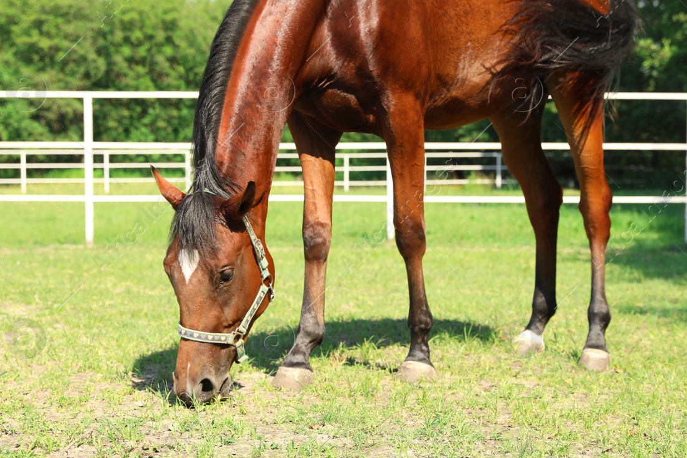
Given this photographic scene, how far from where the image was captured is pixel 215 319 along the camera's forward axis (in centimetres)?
307

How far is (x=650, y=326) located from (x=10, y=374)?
3.92 metres

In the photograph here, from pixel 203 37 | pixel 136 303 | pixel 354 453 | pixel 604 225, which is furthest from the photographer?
pixel 203 37

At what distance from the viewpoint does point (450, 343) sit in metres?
4.63

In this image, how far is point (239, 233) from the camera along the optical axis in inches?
123

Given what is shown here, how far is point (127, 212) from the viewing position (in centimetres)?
1558

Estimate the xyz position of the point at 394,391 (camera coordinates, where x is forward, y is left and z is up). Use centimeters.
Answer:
(359, -24, -75)

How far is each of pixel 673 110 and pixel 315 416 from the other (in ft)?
74.3

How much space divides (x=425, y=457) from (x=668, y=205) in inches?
608

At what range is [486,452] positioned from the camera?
2.75 meters

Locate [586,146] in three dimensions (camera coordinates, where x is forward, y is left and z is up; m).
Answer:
(4.56, -1.45, 0.49)

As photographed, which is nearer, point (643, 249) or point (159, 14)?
point (643, 249)

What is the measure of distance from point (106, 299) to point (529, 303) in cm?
337

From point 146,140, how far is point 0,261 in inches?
592

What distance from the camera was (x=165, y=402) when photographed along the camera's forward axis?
339 centimetres

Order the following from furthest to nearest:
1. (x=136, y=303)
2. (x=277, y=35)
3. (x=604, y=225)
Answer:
(x=136, y=303), (x=604, y=225), (x=277, y=35)

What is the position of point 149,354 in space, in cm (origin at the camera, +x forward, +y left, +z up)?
(436, 106, -68)

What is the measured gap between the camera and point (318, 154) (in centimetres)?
397

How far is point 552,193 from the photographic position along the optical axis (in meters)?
4.84

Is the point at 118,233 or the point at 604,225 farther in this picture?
the point at 118,233

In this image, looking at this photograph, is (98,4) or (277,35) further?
(98,4)

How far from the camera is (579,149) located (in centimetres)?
457

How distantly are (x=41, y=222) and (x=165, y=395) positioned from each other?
11453mm
